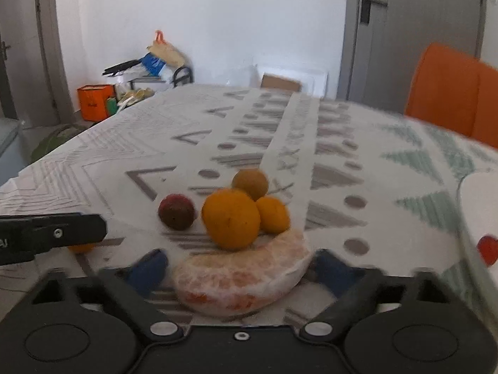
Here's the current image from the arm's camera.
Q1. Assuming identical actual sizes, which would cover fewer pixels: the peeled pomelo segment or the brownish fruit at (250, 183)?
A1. the brownish fruit

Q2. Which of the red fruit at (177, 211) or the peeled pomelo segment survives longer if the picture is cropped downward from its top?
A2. the peeled pomelo segment

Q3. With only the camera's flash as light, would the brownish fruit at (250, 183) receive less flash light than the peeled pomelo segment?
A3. yes

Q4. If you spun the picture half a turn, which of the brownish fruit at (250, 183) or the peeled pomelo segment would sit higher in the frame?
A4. the peeled pomelo segment

